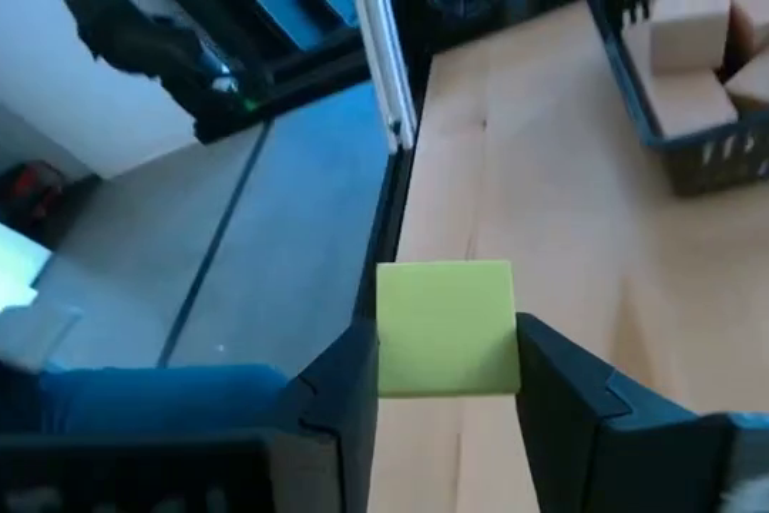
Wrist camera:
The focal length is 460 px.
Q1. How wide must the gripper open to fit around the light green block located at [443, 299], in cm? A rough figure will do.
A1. ~3 cm

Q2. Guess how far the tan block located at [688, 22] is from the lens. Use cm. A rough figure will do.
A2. ~21 cm

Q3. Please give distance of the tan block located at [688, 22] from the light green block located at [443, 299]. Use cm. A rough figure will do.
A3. ~20 cm

